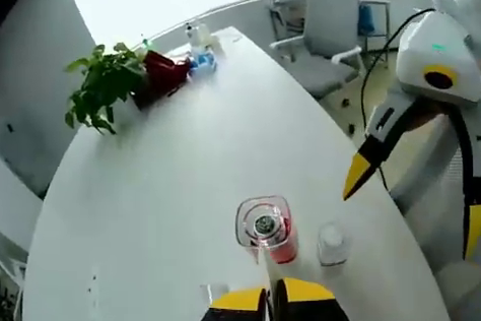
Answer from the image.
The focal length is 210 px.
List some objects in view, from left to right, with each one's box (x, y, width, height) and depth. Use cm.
- green potted plant: [65, 43, 83, 91], 53.0 cm
- clear plastic cup: [235, 195, 63, 69], 14.4 cm
- small clear bottle: [318, 221, 33, 46], 16.5 cm

